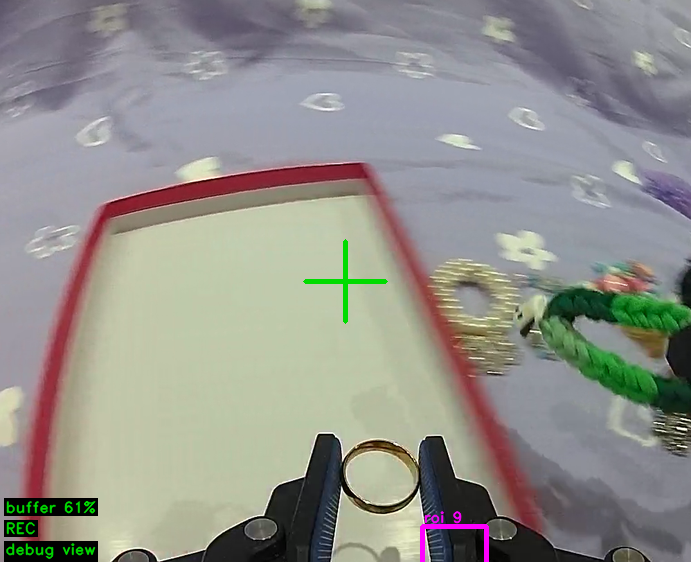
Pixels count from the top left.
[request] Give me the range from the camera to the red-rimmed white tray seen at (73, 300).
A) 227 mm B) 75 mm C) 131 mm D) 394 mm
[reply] A)
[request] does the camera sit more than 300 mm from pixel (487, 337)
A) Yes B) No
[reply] B)
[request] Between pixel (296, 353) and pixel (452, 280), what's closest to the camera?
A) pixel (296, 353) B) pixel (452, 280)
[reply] A)
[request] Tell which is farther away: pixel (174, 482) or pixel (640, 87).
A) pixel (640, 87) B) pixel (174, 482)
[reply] A)
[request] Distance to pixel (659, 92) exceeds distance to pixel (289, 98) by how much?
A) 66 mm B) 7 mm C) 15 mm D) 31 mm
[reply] A)
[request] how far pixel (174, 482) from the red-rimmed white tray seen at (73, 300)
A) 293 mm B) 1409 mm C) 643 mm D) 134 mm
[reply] D)
